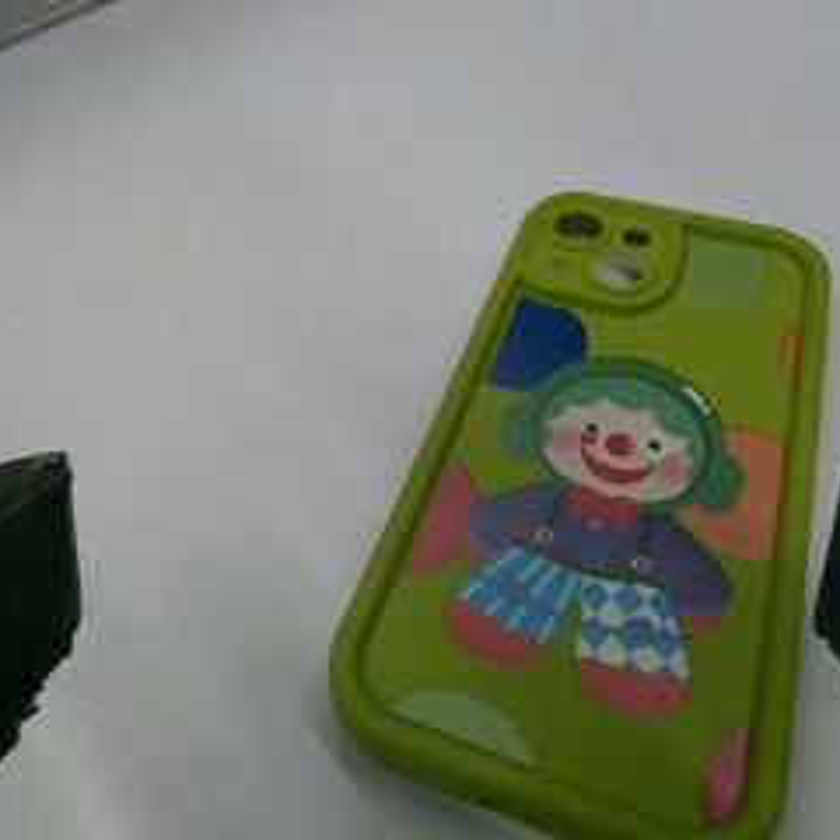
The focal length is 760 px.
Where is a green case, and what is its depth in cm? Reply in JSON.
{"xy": [565, 656], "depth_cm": 13.0}
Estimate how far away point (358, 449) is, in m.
0.174
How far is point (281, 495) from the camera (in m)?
0.169
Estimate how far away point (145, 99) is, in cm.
27.9
